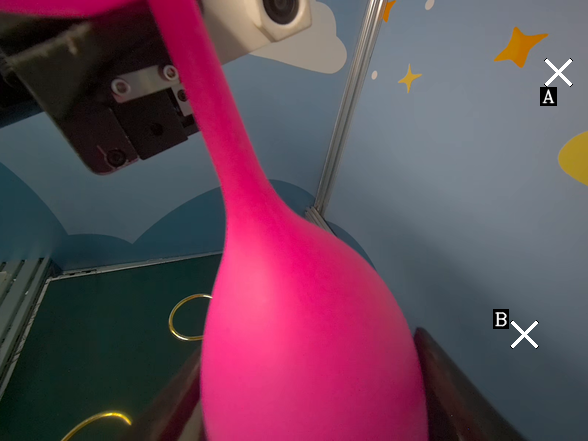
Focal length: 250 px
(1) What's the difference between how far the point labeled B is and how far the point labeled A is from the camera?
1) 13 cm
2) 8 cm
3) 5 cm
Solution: 2
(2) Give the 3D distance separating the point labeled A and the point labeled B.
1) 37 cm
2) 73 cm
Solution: 1
